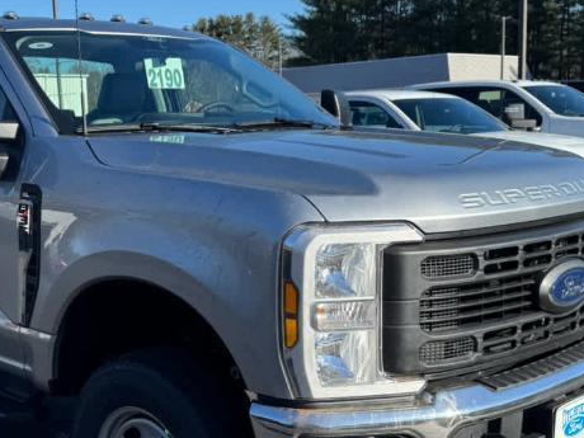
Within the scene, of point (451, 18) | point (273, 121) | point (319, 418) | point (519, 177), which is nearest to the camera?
point (319, 418)

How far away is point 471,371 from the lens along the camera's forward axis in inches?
120

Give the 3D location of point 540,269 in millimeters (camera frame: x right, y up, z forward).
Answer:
(800, -168, 3258)

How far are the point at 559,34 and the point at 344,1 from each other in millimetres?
18110

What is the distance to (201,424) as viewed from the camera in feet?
9.85

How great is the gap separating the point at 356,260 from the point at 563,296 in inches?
34.7

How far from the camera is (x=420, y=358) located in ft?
9.51

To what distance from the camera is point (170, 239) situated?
3.08 meters

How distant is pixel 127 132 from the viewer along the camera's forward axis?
386 cm

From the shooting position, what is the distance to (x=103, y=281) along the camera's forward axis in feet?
11.0

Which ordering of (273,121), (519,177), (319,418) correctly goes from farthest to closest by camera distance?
(273,121) → (519,177) → (319,418)

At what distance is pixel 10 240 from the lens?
3.72 meters

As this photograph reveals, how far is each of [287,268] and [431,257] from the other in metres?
0.44

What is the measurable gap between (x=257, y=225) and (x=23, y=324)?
1330mm

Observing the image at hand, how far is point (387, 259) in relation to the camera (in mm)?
2845

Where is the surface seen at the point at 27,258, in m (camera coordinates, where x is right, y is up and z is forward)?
(-1.03, -0.15, 3.64)

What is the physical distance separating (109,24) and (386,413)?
268 cm

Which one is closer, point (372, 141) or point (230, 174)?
point (230, 174)

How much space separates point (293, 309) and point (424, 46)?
79042mm

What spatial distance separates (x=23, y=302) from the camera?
3.68 m

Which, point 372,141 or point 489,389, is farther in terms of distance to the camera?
point 372,141

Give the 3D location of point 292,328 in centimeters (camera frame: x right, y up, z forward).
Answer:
(0, -31, 276)

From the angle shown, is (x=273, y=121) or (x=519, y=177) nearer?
(x=519, y=177)
